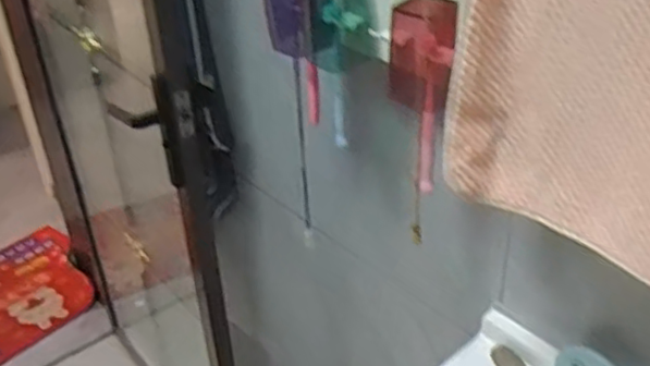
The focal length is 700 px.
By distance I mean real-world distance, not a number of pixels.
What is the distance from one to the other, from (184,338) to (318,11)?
127.7 centimetres

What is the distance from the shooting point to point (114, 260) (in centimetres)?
213.4

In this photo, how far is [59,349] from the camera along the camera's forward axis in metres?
1.904

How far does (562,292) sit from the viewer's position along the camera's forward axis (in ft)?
2.687

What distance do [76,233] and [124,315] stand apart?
1.140 feet

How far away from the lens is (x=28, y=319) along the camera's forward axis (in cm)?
202.8

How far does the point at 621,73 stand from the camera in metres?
0.481

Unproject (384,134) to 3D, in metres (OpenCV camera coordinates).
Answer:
(0.083, -0.066, 0.960)

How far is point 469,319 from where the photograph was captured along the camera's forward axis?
3.101 feet

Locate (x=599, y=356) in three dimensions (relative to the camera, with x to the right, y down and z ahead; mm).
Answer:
(307, 194, 770)

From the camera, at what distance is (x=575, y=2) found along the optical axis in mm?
490

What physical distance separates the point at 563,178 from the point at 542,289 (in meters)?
0.317

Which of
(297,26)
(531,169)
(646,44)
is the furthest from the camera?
(297,26)

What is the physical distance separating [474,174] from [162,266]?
61.43 inches

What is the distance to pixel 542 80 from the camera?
540 mm

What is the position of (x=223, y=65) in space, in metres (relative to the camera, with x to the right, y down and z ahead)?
(-0.170, -0.198, 1.202)

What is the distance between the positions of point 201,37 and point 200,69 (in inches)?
2.05

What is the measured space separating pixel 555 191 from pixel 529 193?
0.090ft

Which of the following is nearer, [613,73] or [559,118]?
[613,73]

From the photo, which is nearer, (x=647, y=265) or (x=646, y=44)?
(x=646, y=44)

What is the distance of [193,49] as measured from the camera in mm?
1173

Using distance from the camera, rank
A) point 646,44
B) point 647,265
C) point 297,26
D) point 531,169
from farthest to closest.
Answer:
point 297,26 > point 531,169 > point 647,265 > point 646,44

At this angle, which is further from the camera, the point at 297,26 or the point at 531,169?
the point at 297,26
